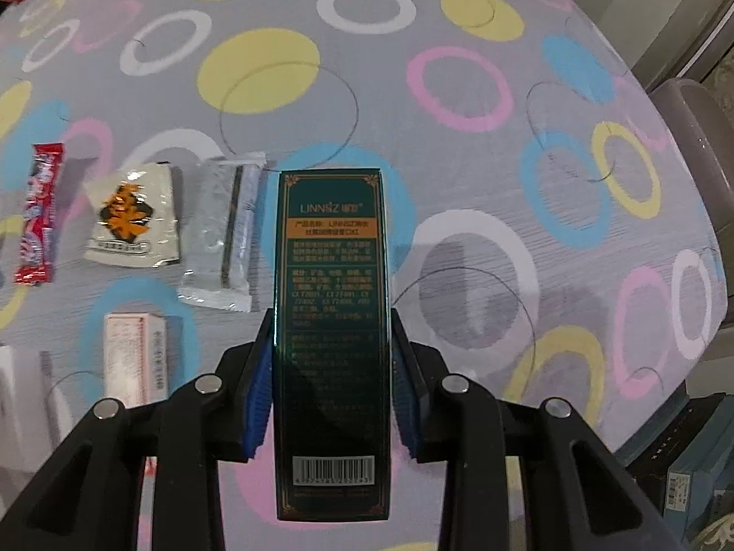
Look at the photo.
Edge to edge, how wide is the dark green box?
3.5 centimeters
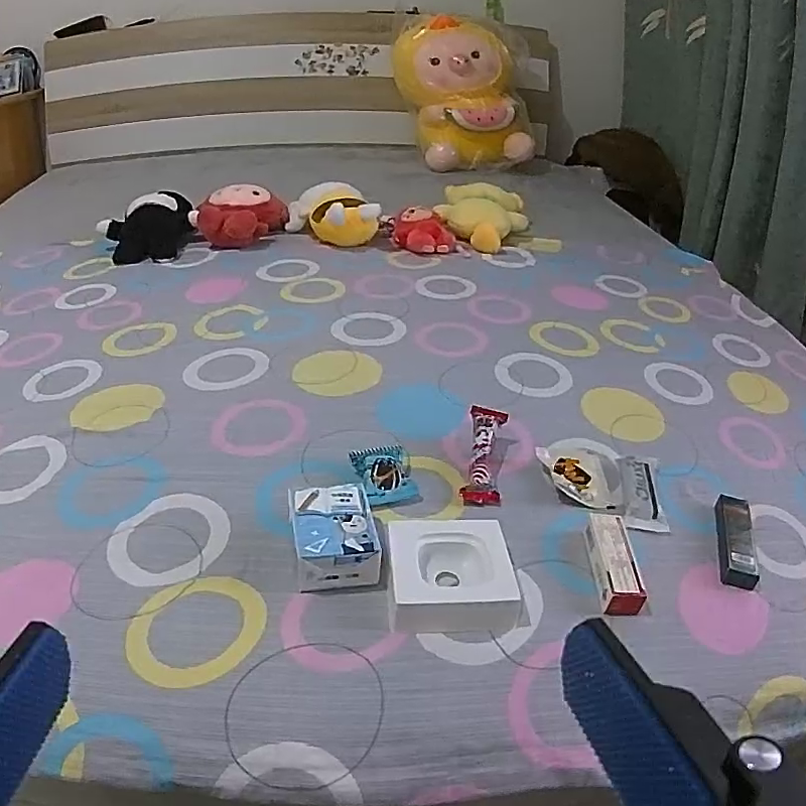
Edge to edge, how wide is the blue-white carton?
6.8 centimeters
